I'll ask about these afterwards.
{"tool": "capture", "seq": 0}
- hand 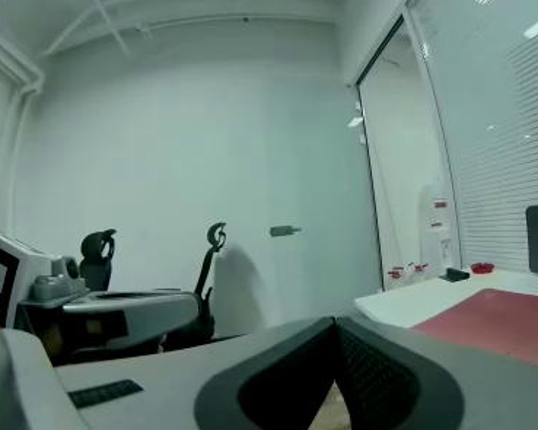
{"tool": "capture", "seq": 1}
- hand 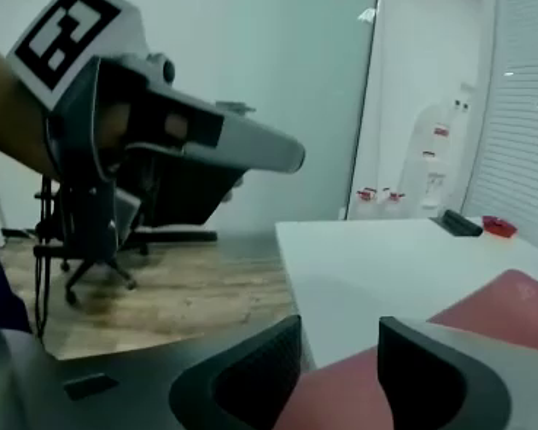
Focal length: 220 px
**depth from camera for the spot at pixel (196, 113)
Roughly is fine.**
About 11 cm.

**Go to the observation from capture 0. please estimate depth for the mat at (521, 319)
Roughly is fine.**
26 cm or so.

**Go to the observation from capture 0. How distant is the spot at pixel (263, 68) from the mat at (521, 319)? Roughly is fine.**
About 260 cm.

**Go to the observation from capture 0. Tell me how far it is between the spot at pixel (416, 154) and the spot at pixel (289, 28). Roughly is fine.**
Around 206 cm.

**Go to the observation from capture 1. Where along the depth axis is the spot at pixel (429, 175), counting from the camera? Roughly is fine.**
Depth: 154 cm.

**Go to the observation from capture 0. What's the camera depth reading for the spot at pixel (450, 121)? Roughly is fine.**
That's 77 cm.

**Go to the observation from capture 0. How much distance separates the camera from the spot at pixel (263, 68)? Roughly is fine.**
Roughly 206 cm from the viewpoint.

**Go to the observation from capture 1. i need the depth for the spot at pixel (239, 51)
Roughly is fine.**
I'd estimate 120 cm.

